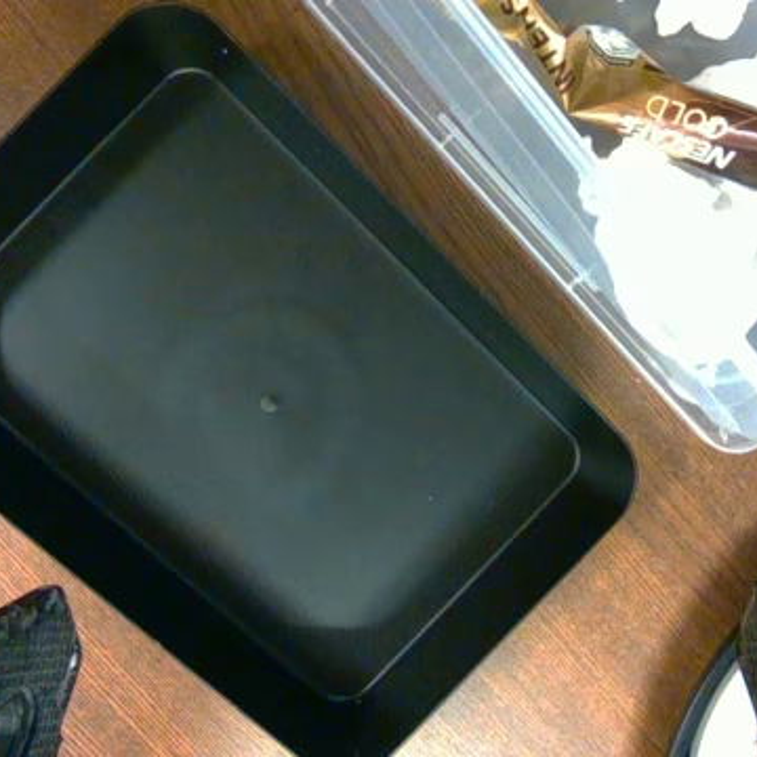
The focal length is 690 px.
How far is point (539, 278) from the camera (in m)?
0.312
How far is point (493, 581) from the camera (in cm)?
31.4
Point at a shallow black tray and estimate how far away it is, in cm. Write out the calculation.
Location: (167, 333)
Edge pixels: (74, 569), (413, 230)
Size in pixels = sqrt((413 - 74)**2 + (569 - 230)**2) = 479 px
Physical size ~ 19.3 cm
Distance from the camera = focal length * physical size / size in pixels = 690 * 19.3 / 479 = 27.8 cm
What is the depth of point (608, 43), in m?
0.272
